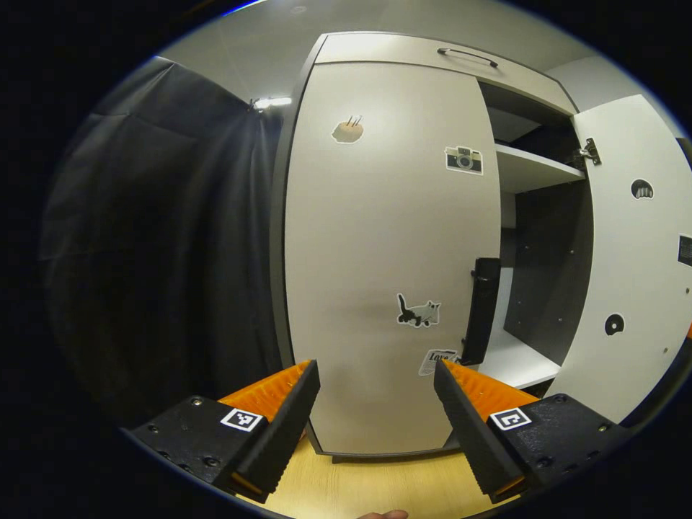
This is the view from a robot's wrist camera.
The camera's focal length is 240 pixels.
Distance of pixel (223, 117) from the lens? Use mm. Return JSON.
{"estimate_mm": 647}
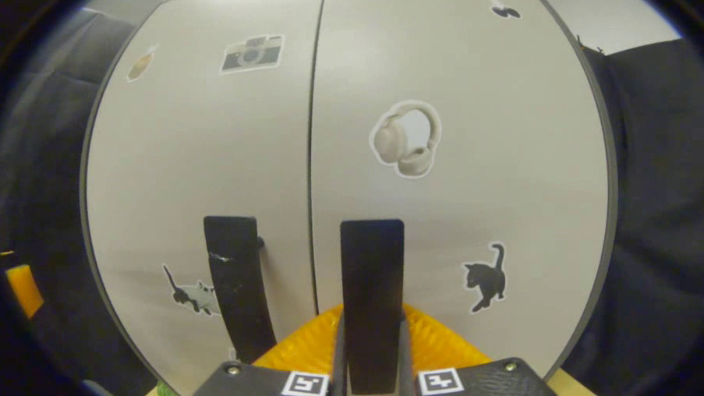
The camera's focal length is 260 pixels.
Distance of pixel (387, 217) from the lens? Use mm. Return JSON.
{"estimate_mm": 124}
